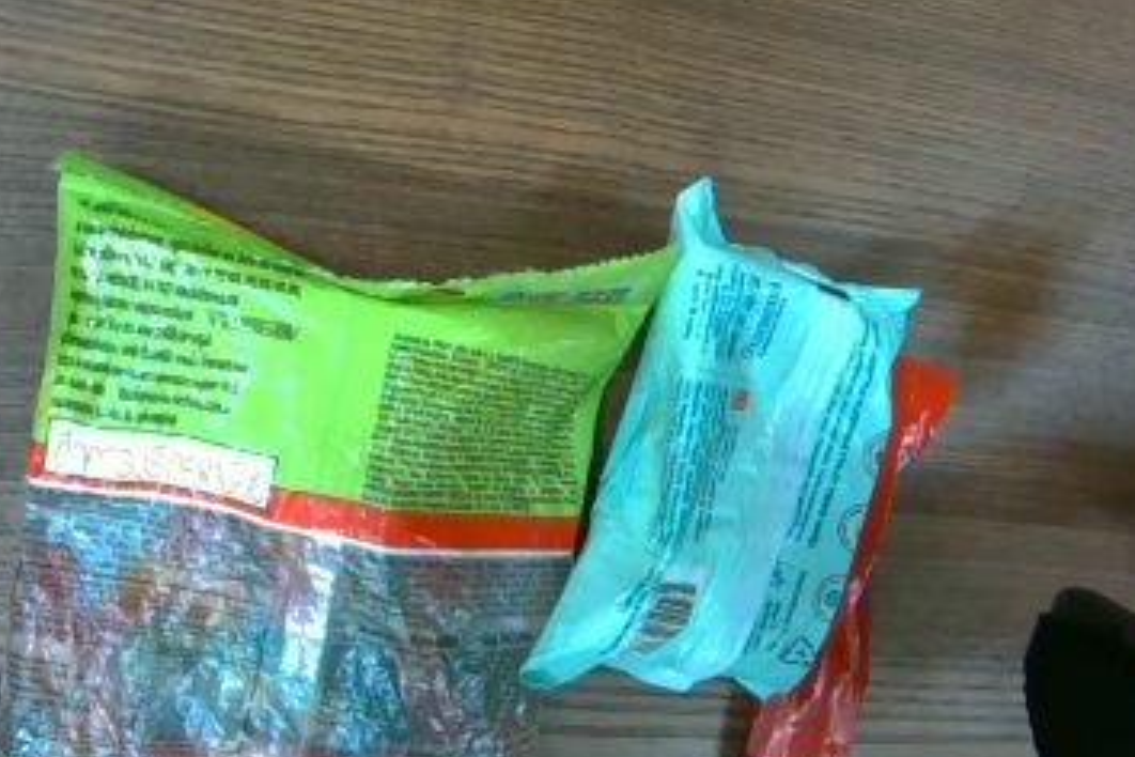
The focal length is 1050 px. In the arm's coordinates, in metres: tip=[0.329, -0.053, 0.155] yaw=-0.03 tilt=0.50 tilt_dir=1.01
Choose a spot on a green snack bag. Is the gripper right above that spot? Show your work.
Green snack bag: at (309, 453)
Where the gripper would land: (344, 412)
Error right in the image ≈ -0.008 m
Error up in the image ≈ -0.009 m
Image right, in the arm's axes = (cos(yaw), sin(yaw)) = (cos(-0.03), sin(-0.03)) = (1.000, -0.030)
Image up, in the arm's axes = (-sin(yaw), cos(yaw)) = (0.030, 1.000)
Move = error right * image right + error up * image up = -0.008 * (1.000, -0.030) + (-0.009) * (0.030, 1.000) = (-0.008, -0.009) m
New position = tip + move = (0.329, -0.053) + (-0.008, -0.009) = (0.321, -0.062) m
Length of the move = sqrt((-0.008)^2 + (-0.009)^2) = 0.012 m
Lined up (within 0.02 m)? 0.012 < 0.02, so yes
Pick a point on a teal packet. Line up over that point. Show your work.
Teal packet: at (700, 598)
Where the gripper would land: (344, 412)
Error right in the image ≈ 0.083 m
Error up in the image ≈ -0.047 m
Image right, in the arm's axes = (cos(yaw), sin(yaw)) = (cos(-0.03), sin(-0.03)) = (1.000, -0.030)
Image up, in the arm's axes = (-sin(yaw), cos(yaw)) = (0.030, 1.000)
Move = error right * image right + error up * image up = 0.083 * (1.000, -0.030) + (-0.047) * (0.030, 1.000) = (0.082, -0.049) m
New position = tip + move = (0.329, -0.053) + (0.082, -0.049) = (0.411, -0.102) m
Length of the move = sqrt(0.082^2 + (-0.049)^2) = 0.096 m
Lined up already (within 0.02 m)? 0.096 >= 0.02, so no
